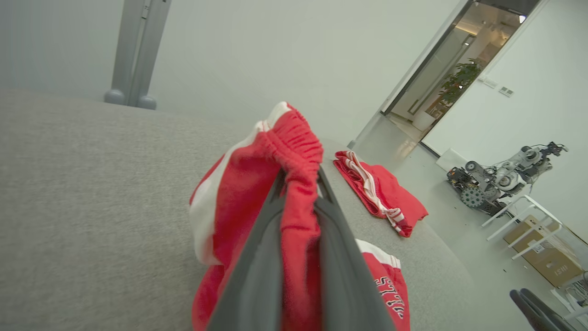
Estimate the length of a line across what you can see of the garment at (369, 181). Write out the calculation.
Actual size: about 19.7 cm
Edge pixels: (339, 151), (414, 226)
Apparent size = sqrt((414 - 339)^2 + (226 - 151)^2) = 106 px
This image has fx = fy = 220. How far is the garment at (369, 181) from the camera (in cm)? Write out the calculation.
Distance from the camera = focal length * actual size / apparent size = 220 * 19.7 / 106 = 40.9 cm
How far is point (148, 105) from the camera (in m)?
0.578
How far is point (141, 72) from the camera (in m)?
0.523
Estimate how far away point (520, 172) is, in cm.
209.7
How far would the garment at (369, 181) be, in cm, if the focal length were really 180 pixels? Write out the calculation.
Distance from the camera = focal length * actual size / apparent size = 180 * 19.7 / 106 = 33.5 cm
